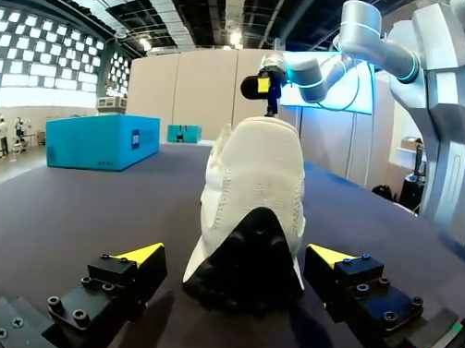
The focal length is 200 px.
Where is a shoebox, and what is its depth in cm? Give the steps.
Pixel: (177, 132)
Endpoints: (167, 133), (201, 133)
Apparent size = 201 − 167 = 34 px
True size ≈ 31.2 cm
Distance from the camera = focal length × true size / apparent size = 200 × 31.2 / 34 = 183.5 cm
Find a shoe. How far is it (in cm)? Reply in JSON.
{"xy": [243, 268], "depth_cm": 9.8}
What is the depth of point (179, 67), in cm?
221.8
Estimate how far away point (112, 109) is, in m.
3.551
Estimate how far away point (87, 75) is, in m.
4.131
